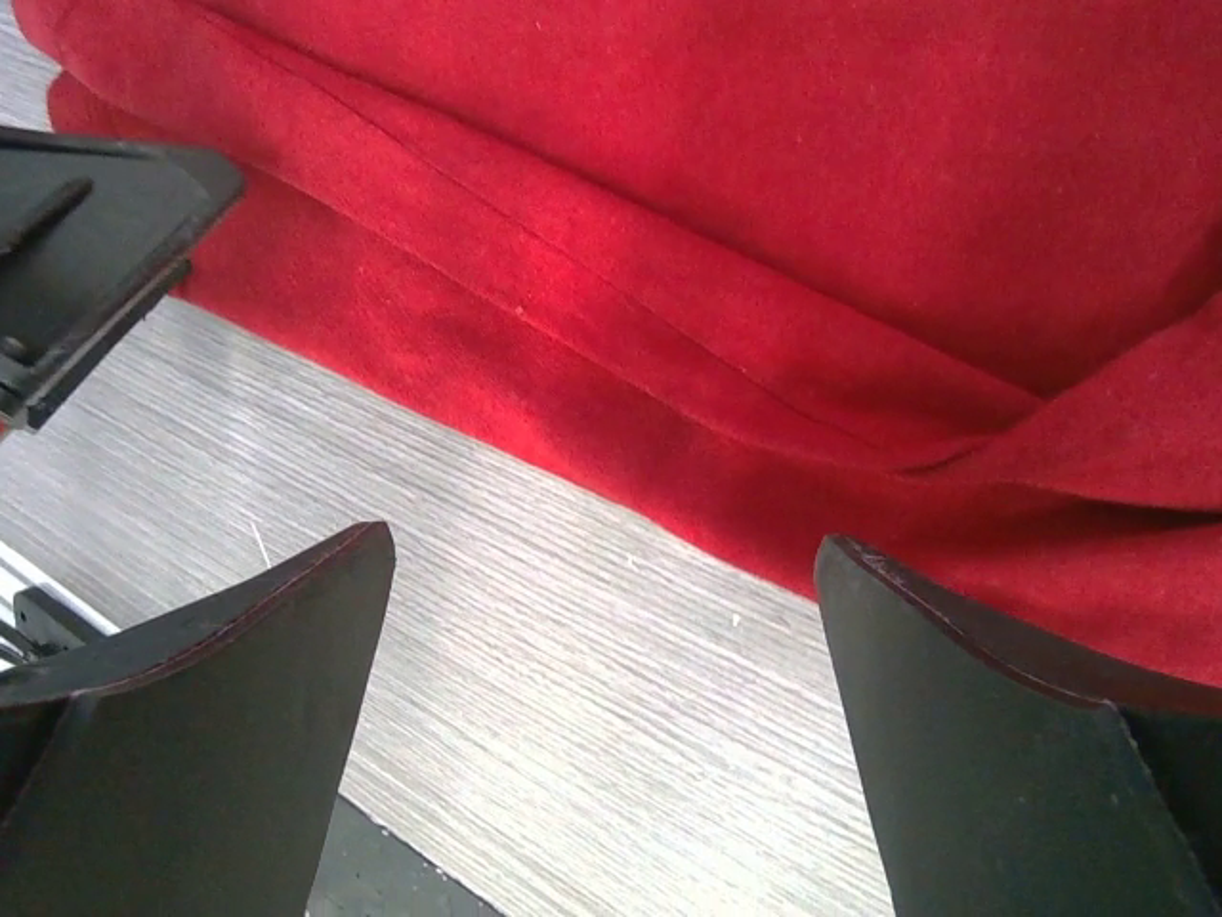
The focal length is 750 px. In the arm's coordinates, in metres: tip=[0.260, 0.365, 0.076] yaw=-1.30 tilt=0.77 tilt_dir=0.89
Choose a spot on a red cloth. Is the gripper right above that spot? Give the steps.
Red cloth: at (787, 272)
Where the gripper would land: (699, 483)
Offset right in the picture ~ 0.018 m
Offset up in the picture ~ 0.053 m
Picture right, in the arm's axes = (cos(yaw), sin(yaw)) = (cos(-1.30), sin(-1.30)) = (0.267, -0.964)
Picture up, in the arm's axes = (-sin(yaw), cos(yaw)) = (0.964, 0.267)
Move = offset right * picture right + offset up * picture up = 0.018 * (0.267, -0.964) + 0.053 * (0.964, 0.267) = (0.056, -0.003) m
Target = tip + move = (0.260, 0.365) + (0.056, -0.003) = (0.316, 0.362) m
Distance to move = sqrt(0.056**2 + (-0.003)**2) = 0.056 m
Lined up (within 0.02 m)? 0.056 >= 0.02, so no
